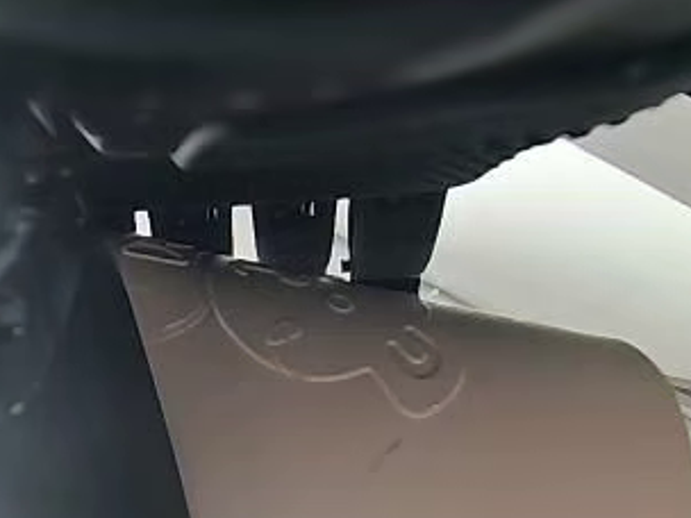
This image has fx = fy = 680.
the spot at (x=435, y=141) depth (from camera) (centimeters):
6.8
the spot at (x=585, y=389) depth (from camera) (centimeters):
10.4
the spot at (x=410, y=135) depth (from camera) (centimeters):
6.7
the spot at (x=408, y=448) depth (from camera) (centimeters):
9.0
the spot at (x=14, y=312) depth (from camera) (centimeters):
5.9
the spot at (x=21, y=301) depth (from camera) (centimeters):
5.9
